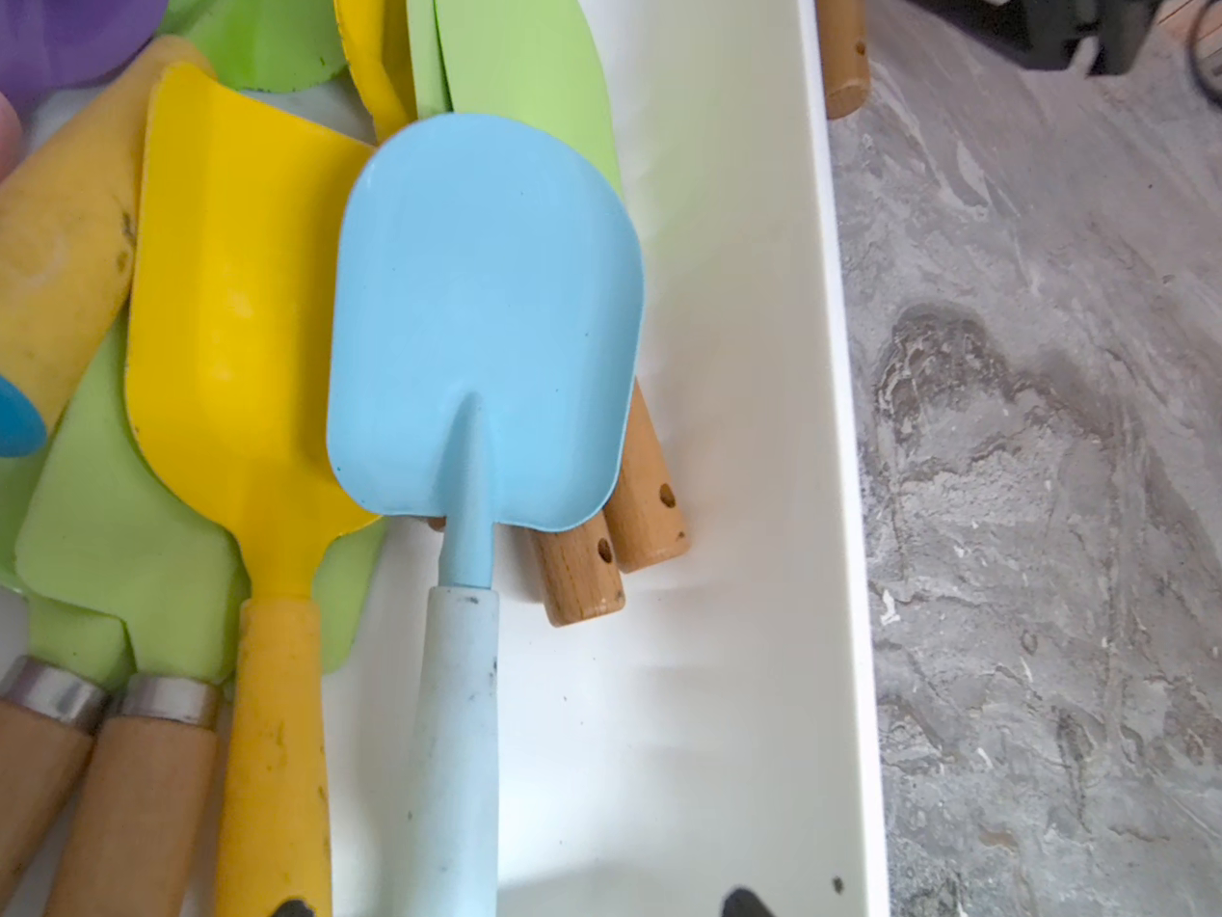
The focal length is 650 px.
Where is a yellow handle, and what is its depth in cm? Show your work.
Location: (276, 798)
Opposite edges: (221, 849), (330, 849)
Size in the image = 330 - 221 = 109 px
True size ~ 2.1 cm
Distance from the camera = focal length * true size / size in the image = 650 * 2.1 / 109 = 12.5 cm
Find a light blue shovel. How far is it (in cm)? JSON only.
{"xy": [488, 256], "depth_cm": 14.3}
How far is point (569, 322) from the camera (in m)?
0.151
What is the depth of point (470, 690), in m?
0.139
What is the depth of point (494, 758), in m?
0.138
